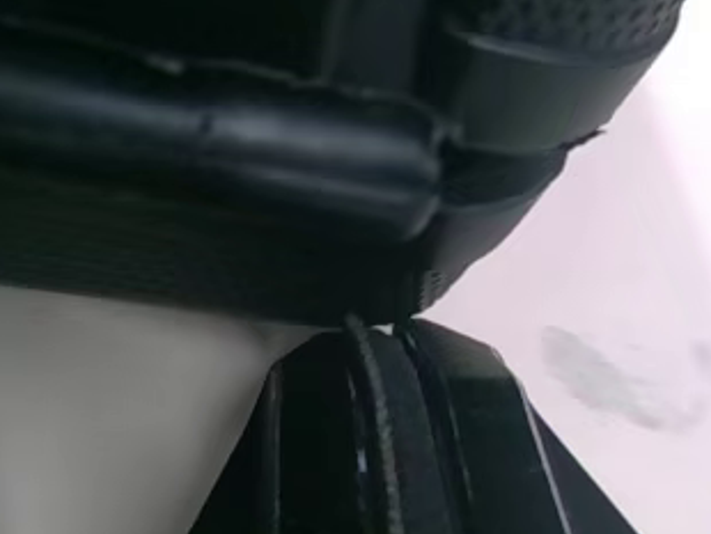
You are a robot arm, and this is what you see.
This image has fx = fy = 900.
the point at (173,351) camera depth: 8.9 centimeters.
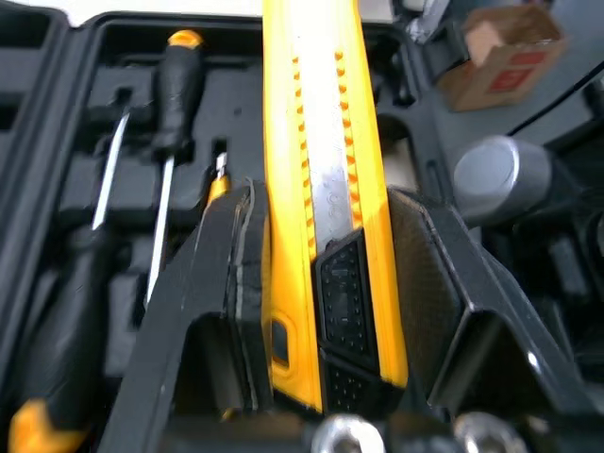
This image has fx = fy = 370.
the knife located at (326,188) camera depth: 9.2 centimeters.
